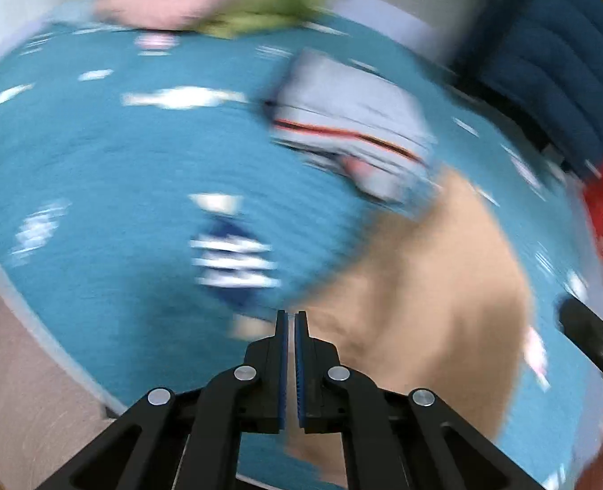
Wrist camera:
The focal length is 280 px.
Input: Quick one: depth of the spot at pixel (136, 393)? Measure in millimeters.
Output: 188 mm
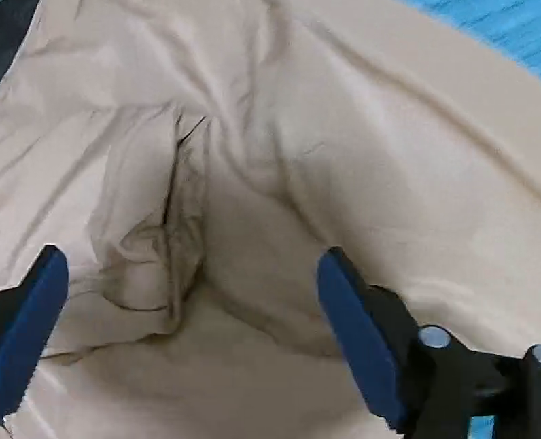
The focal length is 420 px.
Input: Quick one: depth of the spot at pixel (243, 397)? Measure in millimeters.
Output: 164 mm
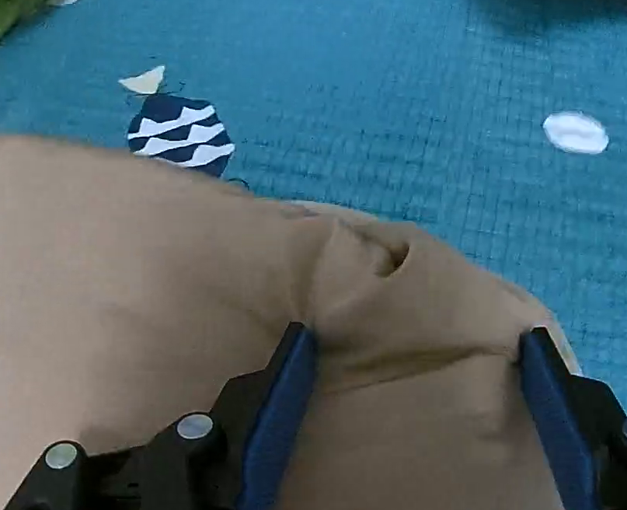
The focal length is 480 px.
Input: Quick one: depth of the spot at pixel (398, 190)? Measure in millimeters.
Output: 258 mm
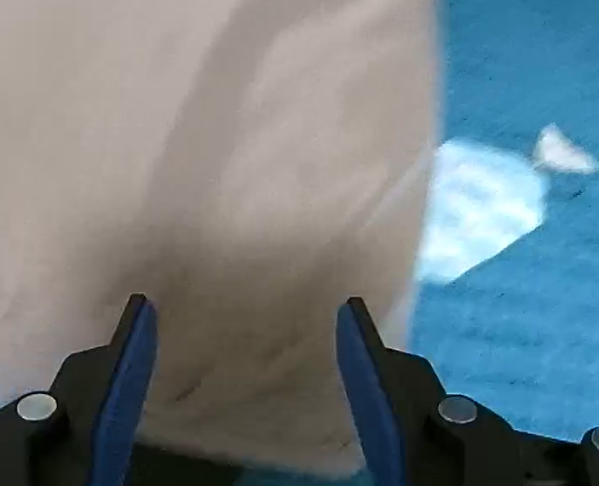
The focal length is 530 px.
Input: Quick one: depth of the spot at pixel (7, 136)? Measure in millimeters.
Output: 151 mm
